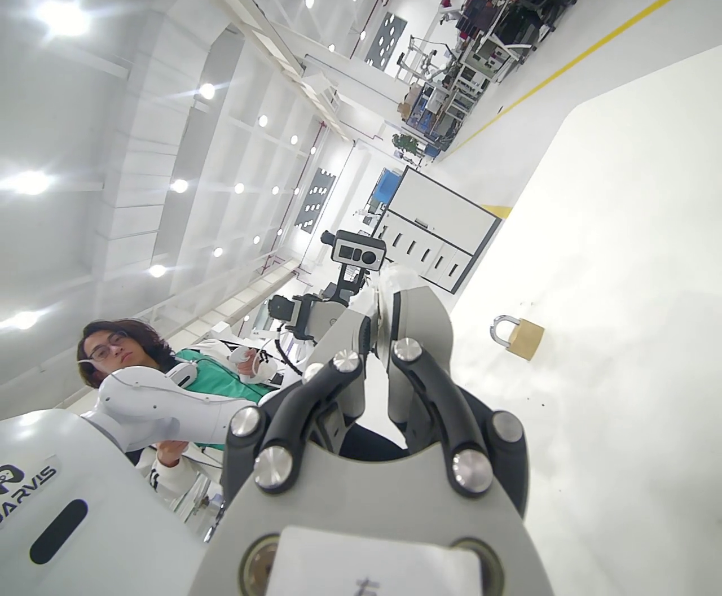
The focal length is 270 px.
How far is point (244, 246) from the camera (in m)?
5.850
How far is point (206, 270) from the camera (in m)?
5.141
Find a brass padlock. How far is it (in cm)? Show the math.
Pixel: (525, 338)
Edge pixels: (508, 350), (522, 319)
Span in the image = √((522 − 508)² + (350 − 319)²) = 34 px
True span ≈ 4.4 cm
Distance = focal length × true span / span in the image = 270 × 4.4 / 34 = 34.9 cm
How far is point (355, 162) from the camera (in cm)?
598.2
